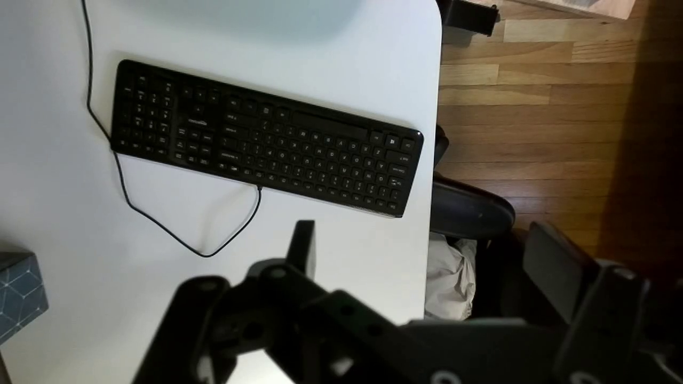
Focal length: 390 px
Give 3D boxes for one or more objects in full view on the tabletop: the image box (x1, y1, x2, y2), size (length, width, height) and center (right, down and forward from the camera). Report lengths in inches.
- black keyboard: [111, 60, 423, 217]; [17.6, 5.5, 0.7]; [-4.3, -3.0, 23.1] in

